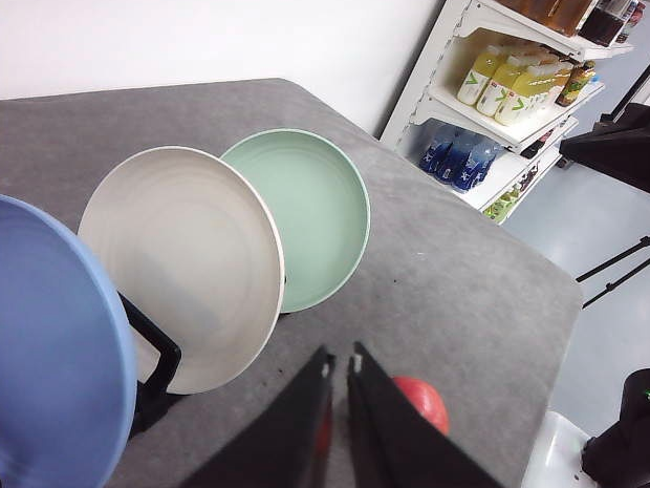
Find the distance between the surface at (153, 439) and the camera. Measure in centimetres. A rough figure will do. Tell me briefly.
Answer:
40 centimeters or so.
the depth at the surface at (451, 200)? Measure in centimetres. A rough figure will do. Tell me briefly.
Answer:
About 96 centimeters.
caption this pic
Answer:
A gripper's view of a grey table with colored round dishes standing on it and shelves of drinks in the background.
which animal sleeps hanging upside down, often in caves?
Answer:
Bats often sleep hanging upside down in caves.
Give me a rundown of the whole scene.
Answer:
A grey table has upright round dishes in blue, cream and pale green, with something round and red lying near the dark gripper fingers. Behind the table, white shelves hold bottled drinks, including yellow and blue ones. The wall at the back is white and some black equipment is visible on the right.
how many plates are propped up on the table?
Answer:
Three plates
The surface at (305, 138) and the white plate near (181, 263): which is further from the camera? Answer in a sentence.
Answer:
I'd go with the surface at (305, 138).
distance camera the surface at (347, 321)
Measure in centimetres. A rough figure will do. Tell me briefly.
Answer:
Roughly 59 centimeters from the viewpoint.
